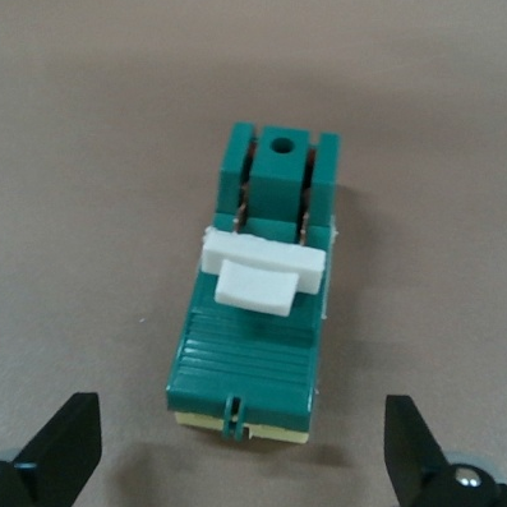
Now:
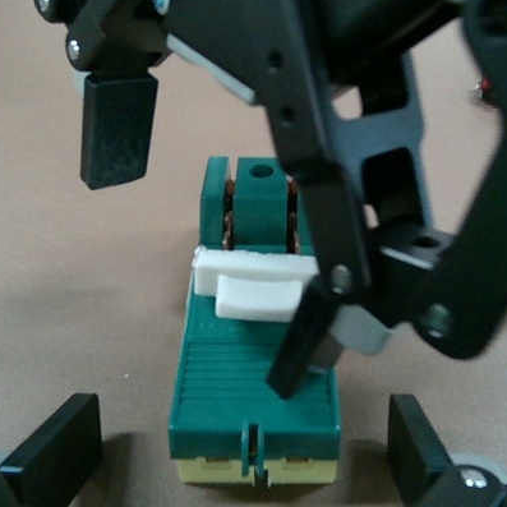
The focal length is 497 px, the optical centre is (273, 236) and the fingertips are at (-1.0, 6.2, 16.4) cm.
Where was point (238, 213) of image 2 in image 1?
[253, 189]
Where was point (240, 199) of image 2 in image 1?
[257, 176]
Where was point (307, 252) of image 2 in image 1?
[313, 234]
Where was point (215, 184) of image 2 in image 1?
[235, 155]
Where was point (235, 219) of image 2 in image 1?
[251, 192]
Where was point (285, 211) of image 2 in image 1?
[299, 191]
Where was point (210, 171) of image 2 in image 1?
[232, 139]
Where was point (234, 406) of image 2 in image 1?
[223, 378]
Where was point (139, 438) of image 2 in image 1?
[147, 379]
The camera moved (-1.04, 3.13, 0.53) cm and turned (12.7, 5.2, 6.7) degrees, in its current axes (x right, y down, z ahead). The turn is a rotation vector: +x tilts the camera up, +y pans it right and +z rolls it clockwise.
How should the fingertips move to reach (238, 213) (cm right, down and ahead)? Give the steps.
In image 1: (253, 189)
Lens distortion: small
With the camera's turn undone = (253, 189) rotated by (-12.7, -5.2, -6.7) degrees = (208, 305)
Disparity in y = 305 - 213 = 92 px
Pixels from centre = 305 - 236 = 69 px
Depth = (focal length × move down - pixels from centre × move ahead) / disparity = (497 × 3.13 - 69 × 0.53) / 92 = (1555.61 - 36.57) / 92 = 1519.04 / 92 = 16.5 cm
Right of the camera = (x - centre x) × depth / focal length = (238 - 273) × 16.5 / 497 = -1.2 cm
Down from the camera = (y - centre y) × depth / focal length = (213 - 236) × 16.5 / 497 = -0.8 cm
From the fingertips = (right, down, depth) - fingertips = (-1.2, -0.8, 16.5) - (-1.0, 6.2, 16.4) = (-0.2, -7.0, 0.1) cm
Between the fingers? no
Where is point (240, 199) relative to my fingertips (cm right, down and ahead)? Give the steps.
In image 1: (257, 176)
Lens distortion: small
With the camera's turn undone = (257, 176) rotated by (-12.7, -5.2, -6.7) degrees = (211, 291)
Disparity in y = 291 - 199 = 92 px
Pixels from centre = 291 - 236 = 55 px
Depth = (focal length × move down - pixels from centre × move ahead) / disparity = (497 × 3.13 - 55 × 0.53) / 92 = (1555.61 - 29.15) / 92 = 1526.46 / 92 = 16.6 cm
Right of the camera = (x - centre x) × depth / focal length = (240 - 273) × 16.6 / 497 = -1.1 cm
Down from the camera = (y - centre y) × depth / focal length = (199 - 236) × 16.6 / 497 = -1.2 cm
From the fingertips = (right, down, depth) - fingertips = (-1.1, -1.2, 16.6) - (-1.0, 6.2, 16.4) = (-0.1, -7.4, 0.2) cm
Between the fingers? no
